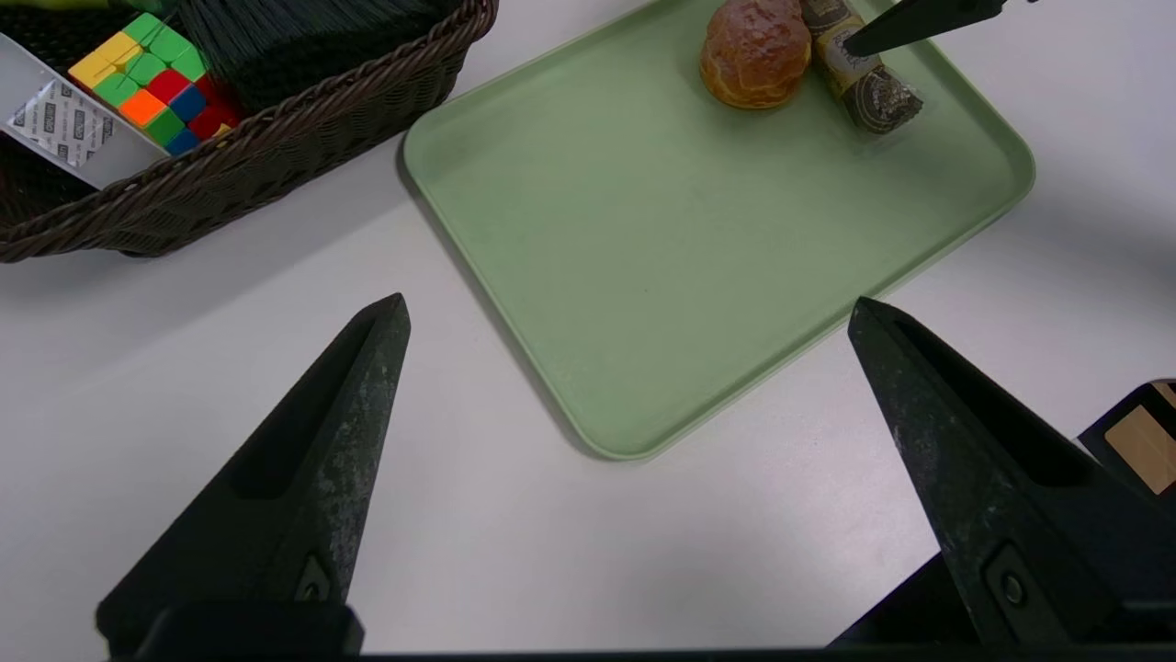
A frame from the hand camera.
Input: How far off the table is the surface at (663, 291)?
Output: Approximately 0.0 centimetres.
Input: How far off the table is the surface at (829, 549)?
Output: Approximately 0.0 centimetres.
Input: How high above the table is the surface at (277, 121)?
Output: Approximately 10.1 centimetres.
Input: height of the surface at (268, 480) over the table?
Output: Approximately 27.9 centimetres.
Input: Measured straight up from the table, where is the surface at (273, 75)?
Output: Approximately 6.8 centimetres.
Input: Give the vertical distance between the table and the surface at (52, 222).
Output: Approximately 10.3 centimetres.
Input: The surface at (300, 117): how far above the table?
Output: Approximately 9.9 centimetres.
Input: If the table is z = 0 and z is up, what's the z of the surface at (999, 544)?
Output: Approximately 27.7 centimetres.
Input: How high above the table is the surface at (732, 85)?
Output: Approximately 2.6 centimetres.
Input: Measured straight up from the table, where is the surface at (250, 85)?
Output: Approximately 6.9 centimetres.
